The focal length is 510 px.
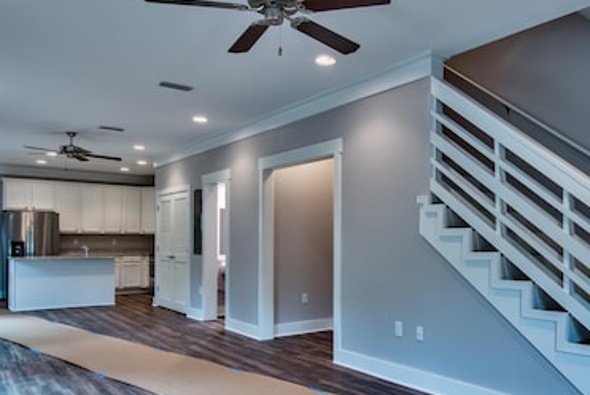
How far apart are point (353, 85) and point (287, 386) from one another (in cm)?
269

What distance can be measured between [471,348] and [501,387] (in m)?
0.35

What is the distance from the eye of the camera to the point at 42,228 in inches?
411

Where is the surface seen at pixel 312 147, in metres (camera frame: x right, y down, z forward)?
(0.21, -0.50, 5.25)

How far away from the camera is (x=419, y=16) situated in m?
3.31

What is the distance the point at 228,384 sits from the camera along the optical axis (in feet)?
13.8

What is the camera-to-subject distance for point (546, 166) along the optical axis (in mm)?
3098

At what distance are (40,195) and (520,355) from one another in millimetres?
10288

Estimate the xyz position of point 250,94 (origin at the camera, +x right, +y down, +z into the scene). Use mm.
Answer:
(-404, -1002, 5243)

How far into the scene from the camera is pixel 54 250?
10.6m

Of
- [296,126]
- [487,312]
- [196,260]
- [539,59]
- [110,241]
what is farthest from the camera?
[110,241]

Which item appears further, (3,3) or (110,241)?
(110,241)

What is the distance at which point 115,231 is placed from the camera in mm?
11718

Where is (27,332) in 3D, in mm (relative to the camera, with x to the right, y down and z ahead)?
(-3323, 1731, 6965)

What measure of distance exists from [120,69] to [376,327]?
311cm

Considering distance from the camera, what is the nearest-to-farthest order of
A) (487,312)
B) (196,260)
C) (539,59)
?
(487,312) → (539,59) → (196,260)

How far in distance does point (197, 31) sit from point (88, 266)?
679 centimetres

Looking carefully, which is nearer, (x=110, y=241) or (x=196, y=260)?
(x=196, y=260)

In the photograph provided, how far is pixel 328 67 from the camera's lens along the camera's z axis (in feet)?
14.2

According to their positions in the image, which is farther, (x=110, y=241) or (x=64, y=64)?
(x=110, y=241)

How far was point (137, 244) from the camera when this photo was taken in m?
12.3

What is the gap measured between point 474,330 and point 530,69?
240 centimetres

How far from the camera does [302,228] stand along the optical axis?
6.45m
